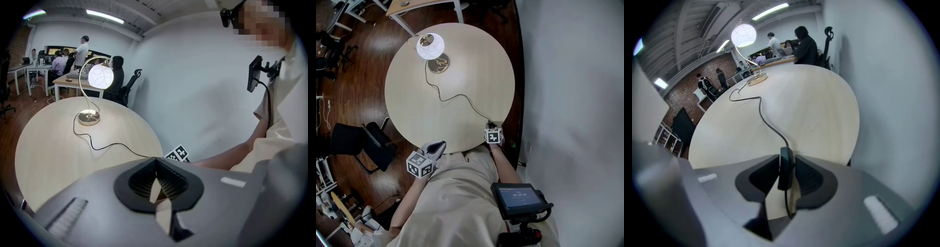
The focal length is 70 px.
* **the black inline switch at (786,169) depth estimate (millimeters):** 98
* **additional distance the spot at pixel (737,69) beyond the spot at pixel (754,92) (millimeters):** 2315
* **measured depth of the spot at pixel (843,143) (millimeters):** 104
* **farther one between the spot at pixel (780,143) and the spot at pixel (806,75):** spot at pixel (806,75)
* **depth reading for the spot at pixel (843,130) (millimeters):** 117
